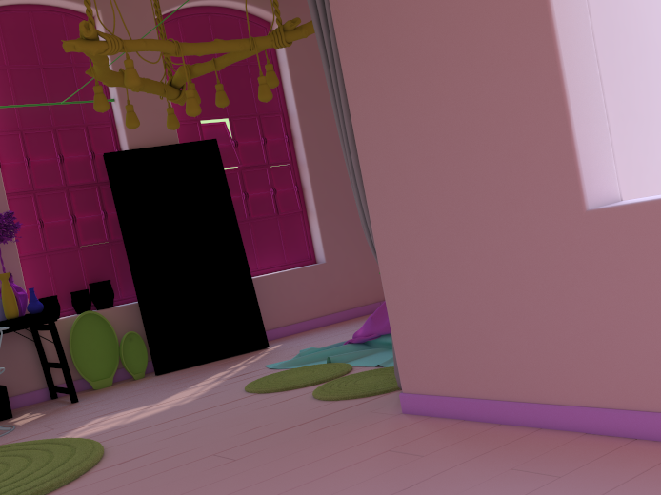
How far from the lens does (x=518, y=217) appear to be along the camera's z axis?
3613mm

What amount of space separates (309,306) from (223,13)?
11.1 feet

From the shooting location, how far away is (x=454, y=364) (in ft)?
13.5

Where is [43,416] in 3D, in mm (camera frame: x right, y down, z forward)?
(-2312, 1366, 6919)

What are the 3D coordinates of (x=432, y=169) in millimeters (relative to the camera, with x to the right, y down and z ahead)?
(488, -369, 4013)

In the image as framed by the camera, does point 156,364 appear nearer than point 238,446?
No

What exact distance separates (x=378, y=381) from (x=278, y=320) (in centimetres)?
396

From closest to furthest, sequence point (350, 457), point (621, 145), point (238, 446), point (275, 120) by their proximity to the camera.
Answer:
1. point (621, 145)
2. point (350, 457)
3. point (238, 446)
4. point (275, 120)

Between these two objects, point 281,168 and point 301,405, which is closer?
point 301,405

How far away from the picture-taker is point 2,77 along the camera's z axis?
26.7 ft

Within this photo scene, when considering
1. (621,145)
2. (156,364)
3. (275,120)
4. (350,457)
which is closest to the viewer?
(621,145)

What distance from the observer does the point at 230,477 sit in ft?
12.8

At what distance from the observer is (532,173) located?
138 inches

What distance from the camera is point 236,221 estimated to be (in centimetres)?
871

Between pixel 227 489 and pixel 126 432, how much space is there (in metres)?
2.00

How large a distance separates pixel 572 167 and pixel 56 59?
6.45m

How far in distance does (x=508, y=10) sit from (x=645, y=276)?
123 centimetres

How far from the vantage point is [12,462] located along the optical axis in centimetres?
500

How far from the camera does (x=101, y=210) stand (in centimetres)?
853

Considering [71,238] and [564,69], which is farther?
[71,238]

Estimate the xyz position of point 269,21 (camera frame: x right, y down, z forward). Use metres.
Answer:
(-0.70, -2.58, 9.80)

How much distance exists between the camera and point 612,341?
3.31 meters

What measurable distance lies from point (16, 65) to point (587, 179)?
21.3 ft
